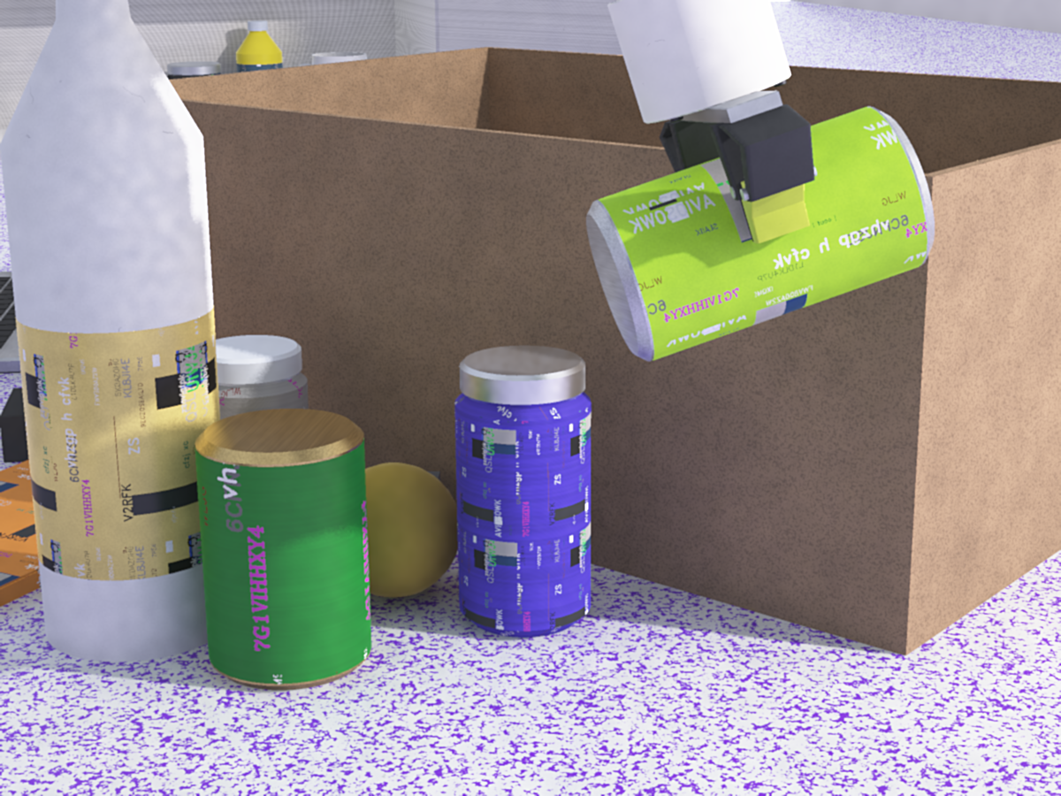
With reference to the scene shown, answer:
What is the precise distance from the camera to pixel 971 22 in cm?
472.0

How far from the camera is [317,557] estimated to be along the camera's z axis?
74.3 centimetres

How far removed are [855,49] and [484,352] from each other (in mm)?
3281

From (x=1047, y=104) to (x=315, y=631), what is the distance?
2.025 feet

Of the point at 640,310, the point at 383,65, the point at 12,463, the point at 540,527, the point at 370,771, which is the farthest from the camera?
the point at 383,65

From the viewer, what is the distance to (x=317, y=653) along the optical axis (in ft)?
2.476

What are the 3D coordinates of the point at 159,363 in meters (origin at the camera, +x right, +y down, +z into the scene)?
(-0.163, -0.015, 0.759)

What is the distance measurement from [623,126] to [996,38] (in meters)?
3.141

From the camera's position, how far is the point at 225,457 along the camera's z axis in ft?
2.402

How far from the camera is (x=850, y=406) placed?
0.778 meters

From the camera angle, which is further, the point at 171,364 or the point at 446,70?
the point at 446,70

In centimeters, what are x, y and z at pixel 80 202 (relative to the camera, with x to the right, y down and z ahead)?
(-19.1, -8.3, 73.1)

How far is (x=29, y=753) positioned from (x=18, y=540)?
22.9 centimetres

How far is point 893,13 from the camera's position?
511.4 cm

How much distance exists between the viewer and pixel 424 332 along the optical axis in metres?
0.942

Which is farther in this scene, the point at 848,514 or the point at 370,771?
the point at 848,514

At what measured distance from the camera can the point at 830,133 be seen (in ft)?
2.158
